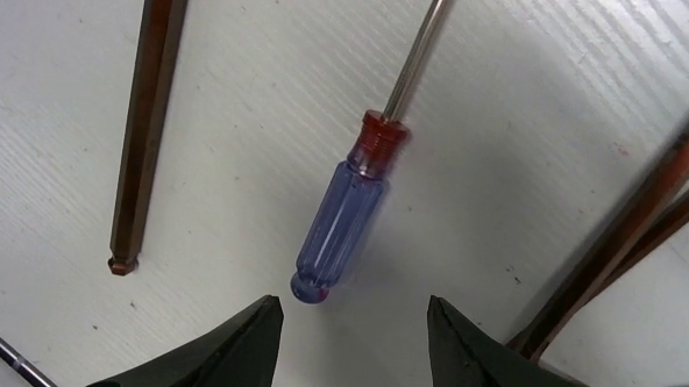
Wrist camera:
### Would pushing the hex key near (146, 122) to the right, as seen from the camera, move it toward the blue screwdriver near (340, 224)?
Yes.

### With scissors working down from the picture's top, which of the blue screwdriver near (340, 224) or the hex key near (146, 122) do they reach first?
The hex key.

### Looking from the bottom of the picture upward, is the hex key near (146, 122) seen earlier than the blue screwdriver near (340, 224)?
No.

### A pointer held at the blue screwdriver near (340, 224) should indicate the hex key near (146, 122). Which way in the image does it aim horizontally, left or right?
Left.

